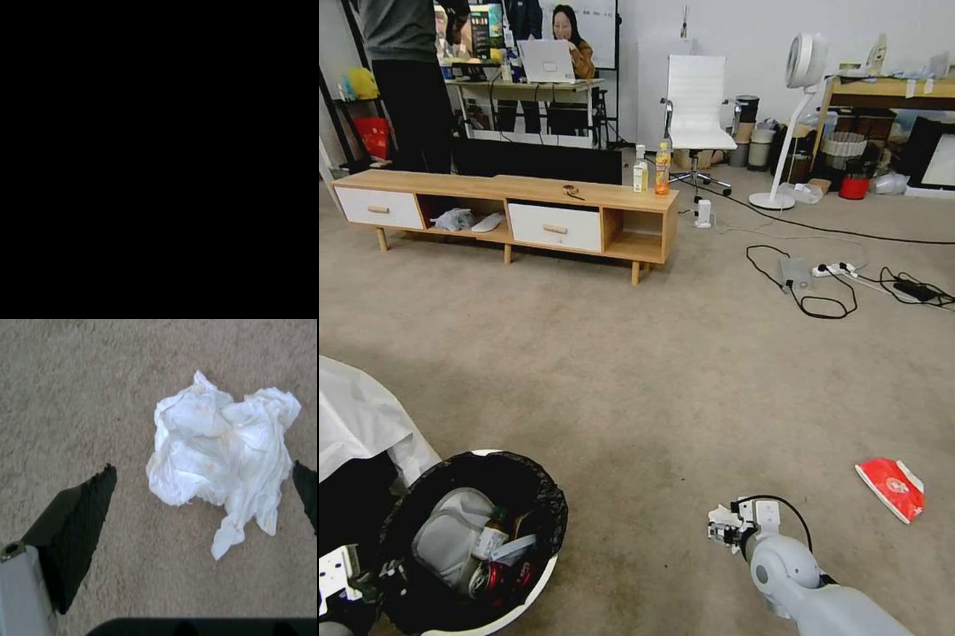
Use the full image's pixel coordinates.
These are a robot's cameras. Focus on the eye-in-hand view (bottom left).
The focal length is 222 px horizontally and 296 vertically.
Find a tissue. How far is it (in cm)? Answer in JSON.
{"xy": [220, 456], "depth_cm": 15.8}
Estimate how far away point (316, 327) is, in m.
0.20
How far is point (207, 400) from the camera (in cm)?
16.2
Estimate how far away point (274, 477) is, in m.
0.16
